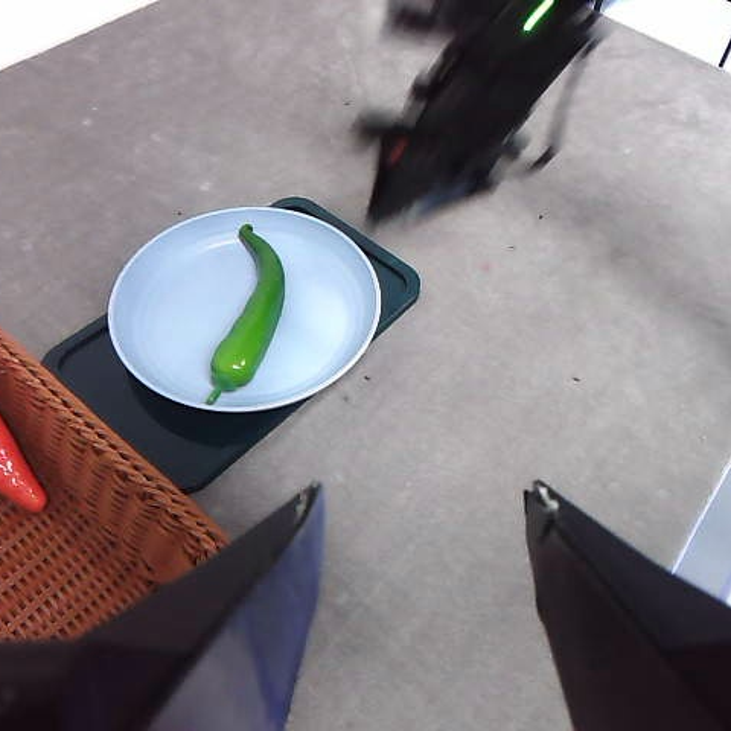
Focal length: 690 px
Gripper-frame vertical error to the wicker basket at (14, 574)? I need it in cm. It's 19.2 cm down.
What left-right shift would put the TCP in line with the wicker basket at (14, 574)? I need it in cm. 24.8 cm left or so.
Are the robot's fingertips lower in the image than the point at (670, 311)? Yes.
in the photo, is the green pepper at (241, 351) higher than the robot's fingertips Yes.
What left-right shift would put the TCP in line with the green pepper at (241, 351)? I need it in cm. 13.5 cm left or so.
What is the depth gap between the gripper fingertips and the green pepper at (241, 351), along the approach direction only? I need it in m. The green pepper at (241, 351): 0.362 m.
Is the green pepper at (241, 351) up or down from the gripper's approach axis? Move down.
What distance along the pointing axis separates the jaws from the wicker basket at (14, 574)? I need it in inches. 9.1 in or so.
